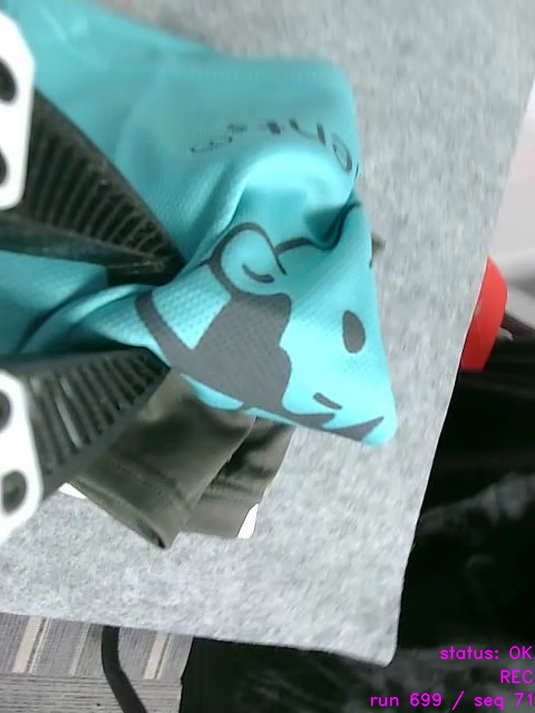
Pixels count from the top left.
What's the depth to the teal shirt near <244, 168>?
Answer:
13.1 cm
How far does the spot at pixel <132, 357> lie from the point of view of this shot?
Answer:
10.6 cm
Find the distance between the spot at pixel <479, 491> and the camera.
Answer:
46.8 cm
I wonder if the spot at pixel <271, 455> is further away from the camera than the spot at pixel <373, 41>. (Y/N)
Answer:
N
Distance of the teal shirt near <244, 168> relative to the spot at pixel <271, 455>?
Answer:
16.3 cm
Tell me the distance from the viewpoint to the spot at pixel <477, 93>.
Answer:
35.9 cm
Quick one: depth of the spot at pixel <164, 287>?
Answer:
11.3 cm
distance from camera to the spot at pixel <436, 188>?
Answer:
34.4 cm
